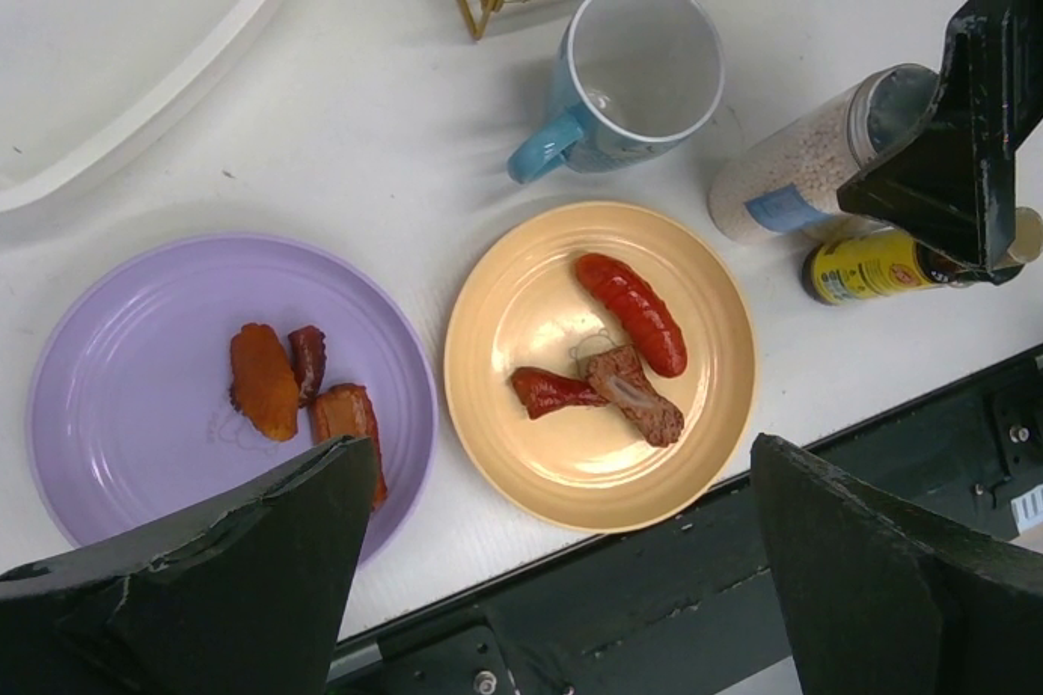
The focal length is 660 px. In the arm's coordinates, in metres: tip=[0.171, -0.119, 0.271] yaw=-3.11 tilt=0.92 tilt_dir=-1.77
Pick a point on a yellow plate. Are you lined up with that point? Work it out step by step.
Yellow plate: pixel (568, 463)
Where the gripper would land, going straight down: (451, 404)
Offset right in the picture ≈ 0.074 m
Offset up in the picture ≈ -0.038 m
Picture right, in the arm's axes = (cos(yaw), sin(yaw)) = (cos(-3.11), sin(-3.11)) = (-1.000, -0.032)
Picture up, in the arm's axes = (-sin(yaw), cos(yaw)) = (0.032, -1.000)
Move = offset right · picture right + offset up · picture up = 0.074 · (-1.000, -0.032) + (-0.038) · (0.032, -1.000) = (-0.075, 0.036) m
New position = tip + move = (0.171, -0.119) + (-0.075, 0.036) = (0.096, -0.083) m
Distance to move = √((-0.075)² + 0.036²) = 0.083 m
Lined up (within 0.02 m)? 0.083 ≥ 0.02, so no
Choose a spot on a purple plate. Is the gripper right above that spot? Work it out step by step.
Purple plate: pixel (142, 443)
Where the gripper would land, going straight down: (451, 404)
Offset right in the picture ≈ -0.161 m
Offset up in the picture ≈ -0.020 m
Picture right, in the arm's axes = (cos(yaw), sin(yaw)) = (cos(-3.11), sin(-3.11)) = (-1.000, -0.032)
Picture up, in the arm's axes = (-sin(yaw), cos(yaw)) = (0.032, -1.000)
Move = offset right · picture right + offset up · picture up = -0.161 · (-1.000, -0.032) + (-0.020) · (0.032, -1.000) = (0.160, 0.025) m
New position = tip + move = (0.171, -0.119) + (0.160, 0.025) = (0.331, -0.094) m
Distance to move = √(0.160² + 0.025²) = 0.162 m
Lined up (within 0.02 m)? 0.162 ≥ 0.02, so no
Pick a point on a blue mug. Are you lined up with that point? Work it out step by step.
Blue mug: pixel (639, 68)
Where the gripper would land, going straight down: (451, 404)
Offset right in the picture ≈ 0.104 m
Offset up in the picture ≈ 0.192 m
Picture right, in the arm's axes = (cos(yaw), sin(yaw)) = (cos(-3.11), sin(-3.11)) = (-1.000, -0.032)
Picture up, in the arm's axes = (-sin(yaw), cos(yaw)) = (0.032, -1.000)
Move = offset right · picture right + offset up · picture up = 0.104 · (-1.000, -0.032) + 0.192 · (0.032, -1.000) = (-0.098, -0.195) m
New position = tip + move = (0.171, -0.119) + (-0.098, -0.195) = (0.073, -0.314) m
Distance to move = √((-0.098)² + (-0.195)²) = 0.218 m
Lined up (within 0.02 m)? 0.218 ≥ 0.02, so no
